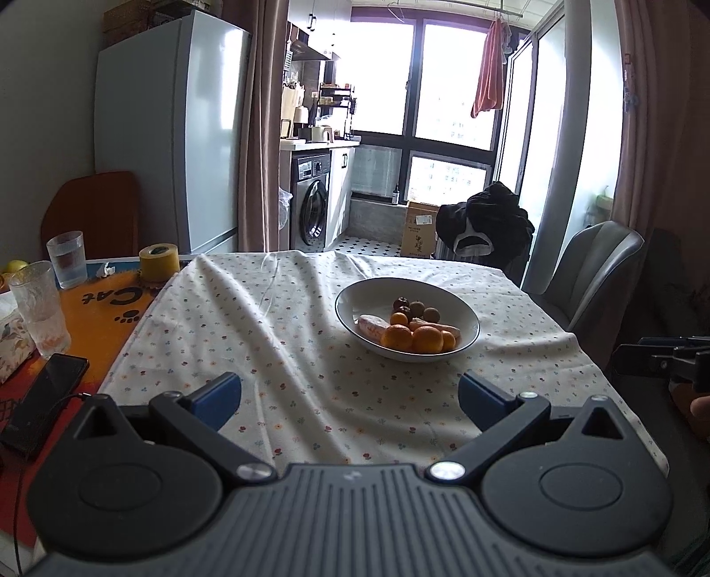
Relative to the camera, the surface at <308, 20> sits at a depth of 1.542 m.
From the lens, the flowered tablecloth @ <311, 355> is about 0.407 m away.
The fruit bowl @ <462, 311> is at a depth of 0.483 m.
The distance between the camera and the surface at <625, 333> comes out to 1.067 m.
